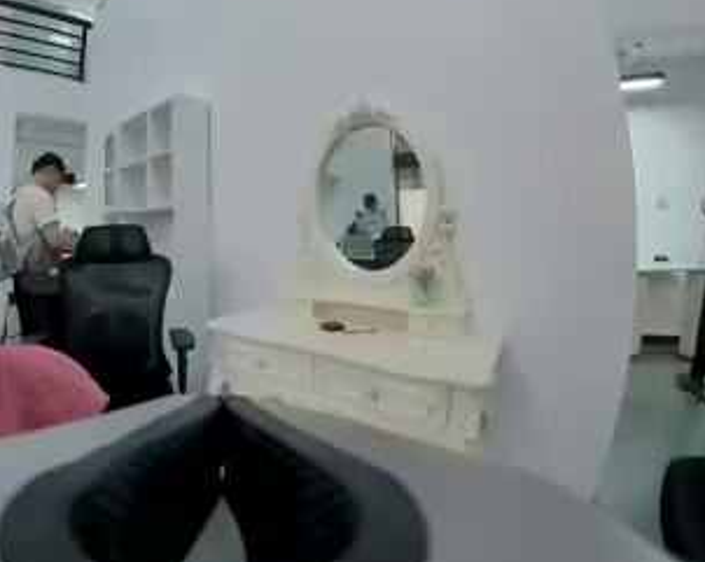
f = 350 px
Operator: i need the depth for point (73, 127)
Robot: 107.0 inches
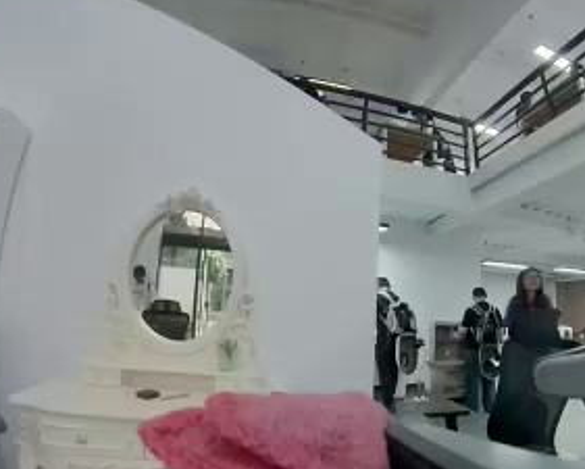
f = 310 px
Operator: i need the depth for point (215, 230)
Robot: 59.9 inches
